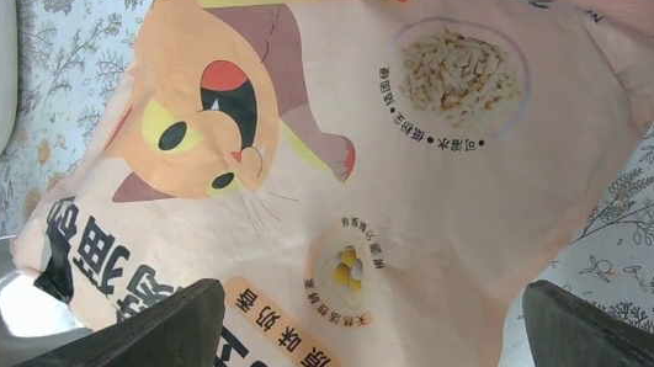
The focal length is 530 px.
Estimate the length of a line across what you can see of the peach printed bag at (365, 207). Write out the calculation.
Actual size ≈ 16.6 cm
Edges: (134, 57), (511, 302)
Size in the image = √((511 - 134)² + (302 - 57)²) = 450 px
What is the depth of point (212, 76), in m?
0.189
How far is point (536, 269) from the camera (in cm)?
19.0
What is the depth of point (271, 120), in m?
0.185
